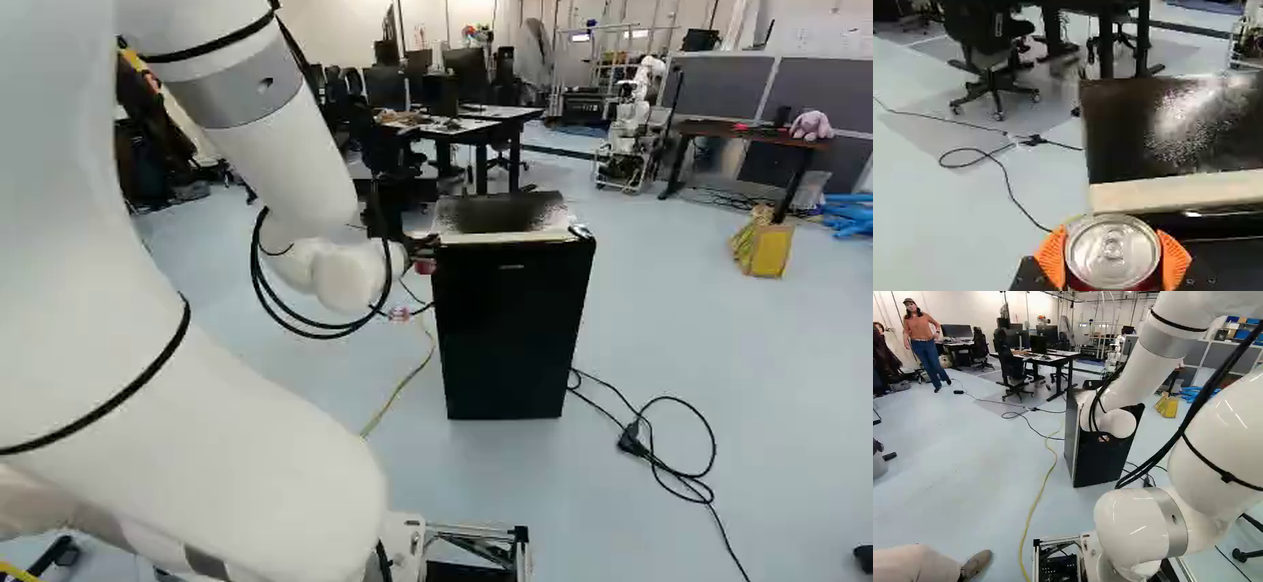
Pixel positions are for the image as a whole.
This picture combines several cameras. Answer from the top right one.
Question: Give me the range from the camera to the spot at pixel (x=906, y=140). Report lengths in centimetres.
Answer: 213.6cm

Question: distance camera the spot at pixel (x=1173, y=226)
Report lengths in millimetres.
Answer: 325mm

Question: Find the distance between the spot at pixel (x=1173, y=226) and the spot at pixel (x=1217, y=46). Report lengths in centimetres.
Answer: 356.8cm

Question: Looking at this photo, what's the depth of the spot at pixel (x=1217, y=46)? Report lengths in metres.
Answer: 3.356m

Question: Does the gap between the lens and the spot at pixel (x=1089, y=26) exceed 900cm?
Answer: nope

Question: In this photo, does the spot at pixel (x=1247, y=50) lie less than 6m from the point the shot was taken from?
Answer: yep

